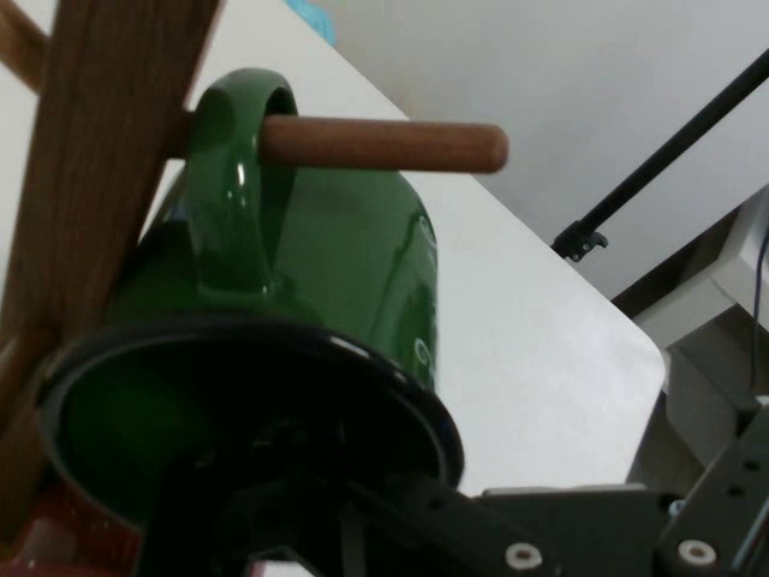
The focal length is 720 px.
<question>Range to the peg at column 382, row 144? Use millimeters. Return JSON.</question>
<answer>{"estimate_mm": 140}</answer>
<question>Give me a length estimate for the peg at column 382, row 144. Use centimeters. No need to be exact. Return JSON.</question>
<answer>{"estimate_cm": 5}</answer>
